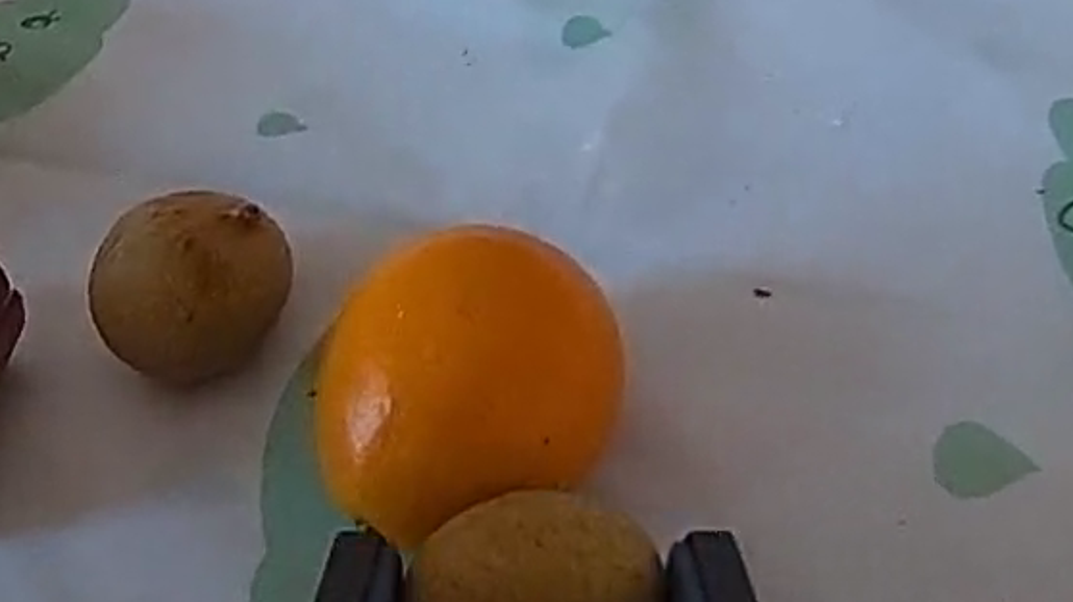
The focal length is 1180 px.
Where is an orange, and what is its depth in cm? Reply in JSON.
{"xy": [472, 376], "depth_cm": 13.0}
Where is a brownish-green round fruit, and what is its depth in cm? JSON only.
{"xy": [535, 591], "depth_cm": 11.1}
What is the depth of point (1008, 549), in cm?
13.6
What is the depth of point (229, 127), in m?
0.200
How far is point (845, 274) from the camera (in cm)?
16.8
